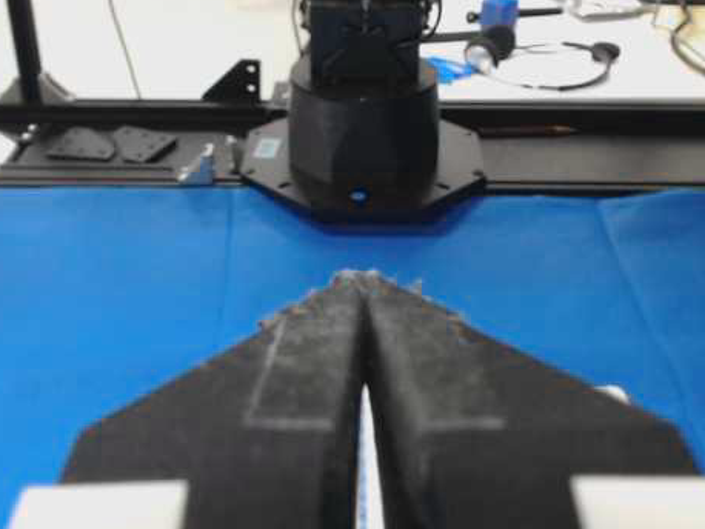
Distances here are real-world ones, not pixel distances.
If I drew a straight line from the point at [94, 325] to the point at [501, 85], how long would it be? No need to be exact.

59 centimetres

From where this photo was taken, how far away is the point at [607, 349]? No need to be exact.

63 centimetres

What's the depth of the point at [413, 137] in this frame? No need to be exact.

76 centimetres

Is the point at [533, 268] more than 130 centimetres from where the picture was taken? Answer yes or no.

no

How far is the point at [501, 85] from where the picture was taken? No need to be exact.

108 centimetres

